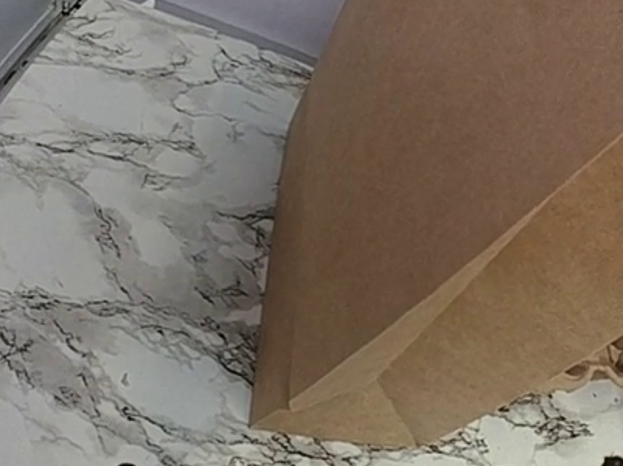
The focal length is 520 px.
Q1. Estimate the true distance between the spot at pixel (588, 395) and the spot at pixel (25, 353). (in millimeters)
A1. about 447 millimetres

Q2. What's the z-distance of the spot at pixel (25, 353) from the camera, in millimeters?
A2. about 279 millimetres

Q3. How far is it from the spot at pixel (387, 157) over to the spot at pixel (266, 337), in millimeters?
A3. about 160 millimetres

